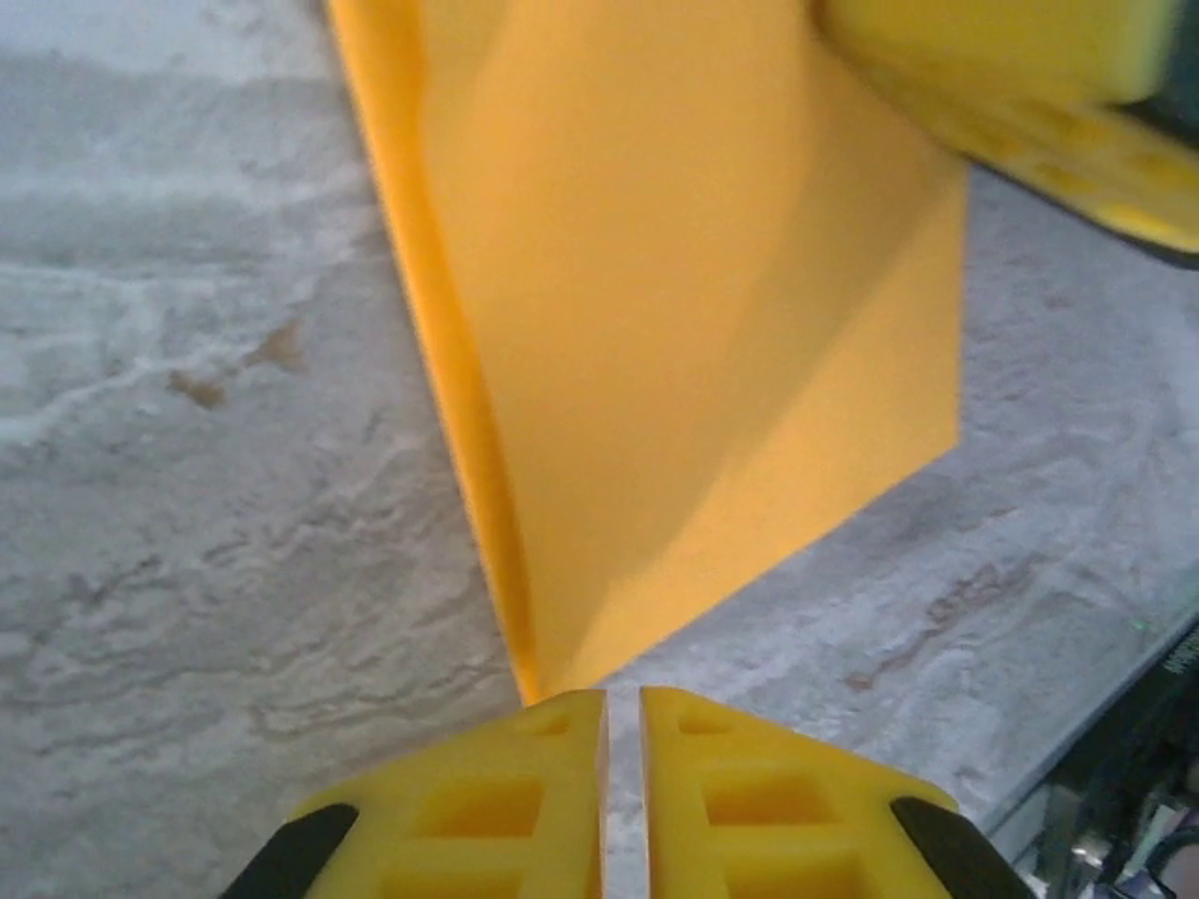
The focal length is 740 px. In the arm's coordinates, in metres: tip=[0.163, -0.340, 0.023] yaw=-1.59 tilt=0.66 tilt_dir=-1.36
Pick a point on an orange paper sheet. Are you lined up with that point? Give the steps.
Orange paper sheet: pixel (680, 248)
Going straight down, the gripper lands at: (575, 689)
Gap right in the image ~ 0.016 m
Gap up in the image ~ 0.057 m
Image right, in the arm's axes = (cos(yaw), sin(yaw)) = (cos(-1.59), sin(-1.59)) = (-0.019, -1.000)
Image up, in the arm's axes = (-sin(yaw), cos(yaw)) = (1.000, -0.019)
Move = gap right * image right + gap up * image up = 0.016 * (-0.019, -1.000) + 0.057 * (1.000, -0.019) = (0.057, -0.017) m
Target = tip + move = (0.163, -0.340) + (0.057, -0.017) = (0.220, -0.357) m
Distance to move = sqrt(0.057**2 + (-0.017)**2) = 0.059 m
Lined up (within 0.02 m)? 0.059 >= 0.02, so no
